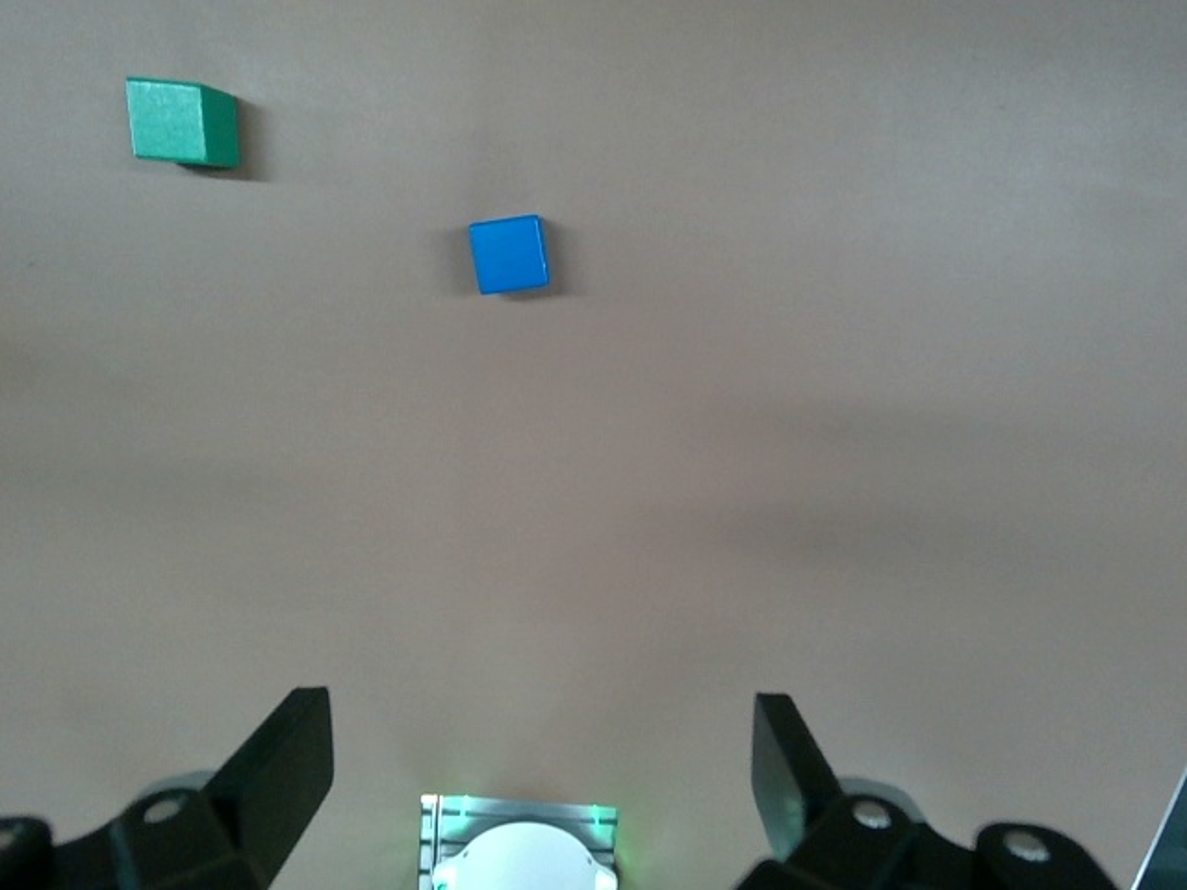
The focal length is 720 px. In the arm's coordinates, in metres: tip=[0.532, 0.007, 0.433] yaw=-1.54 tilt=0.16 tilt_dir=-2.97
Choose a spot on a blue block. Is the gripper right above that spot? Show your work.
Blue block: at (509, 249)
Spot straight below the gripper: (565, 374)
Offset right in the picture ≈ -0.038 m
Offset up in the picture ≈ 0.098 m
Picture right, in the arm's axes = (cos(yaw), sin(yaw)) = (cos(-1.54), sin(-1.54)) = (0.031, -1.000)
Picture up, in the arm's axes = (-sin(yaw), cos(yaw)) = (1.000, 0.031)
Move = offset right * picture right + offset up * picture up = -0.038 * (0.031, -1.000) + 0.098 * (1.000, 0.031) = (0.097, 0.041) m
New position = tip + move = (0.532, 0.007) + (0.097, 0.041) = (0.629, 0.048) m
Distance to move = sqrt(0.097^2 + 0.041^2) = 0.105 m
Lined up (within 0.02 m)? 0.105 >= 0.02, so no
